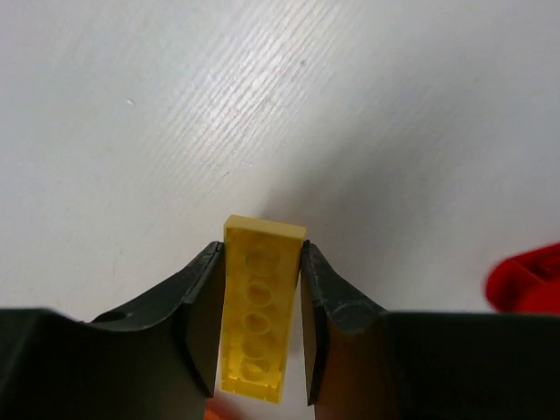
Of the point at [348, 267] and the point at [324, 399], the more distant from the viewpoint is the point at [348, 267].
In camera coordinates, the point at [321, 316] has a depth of eight centimetres.
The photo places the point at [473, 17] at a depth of sixteen centimetres.
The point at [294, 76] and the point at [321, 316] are thirteen centimetres apart.
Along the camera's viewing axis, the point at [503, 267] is nineteen centimetres out.
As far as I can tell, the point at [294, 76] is seventeen centimetres from the camera.
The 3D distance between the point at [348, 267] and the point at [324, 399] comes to thirteen centimetres.
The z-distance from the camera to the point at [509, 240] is nineteen centimetres.
